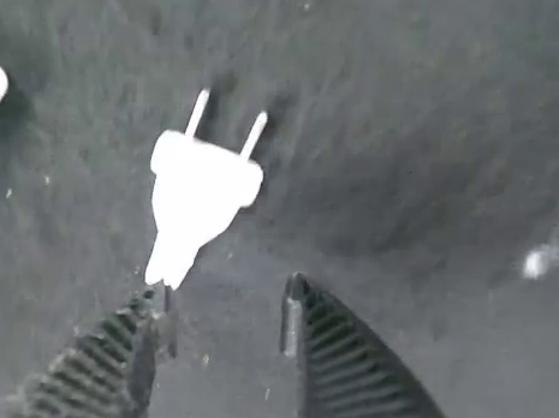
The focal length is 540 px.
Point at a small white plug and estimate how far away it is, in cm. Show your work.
Location: (206, 181)
Endpoints: (154, 186), (256, 194)
Span in the image = √((256 − 154)² + (194 − 186)²) = 102 px
True span ≈ 2.4 cm
Depth = focal length × true span ÷ span in the image = 540 × 2.4 ÷ 102 = 12.7 cm
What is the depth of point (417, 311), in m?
0.14
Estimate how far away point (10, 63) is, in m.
0.12
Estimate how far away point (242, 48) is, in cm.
11.2
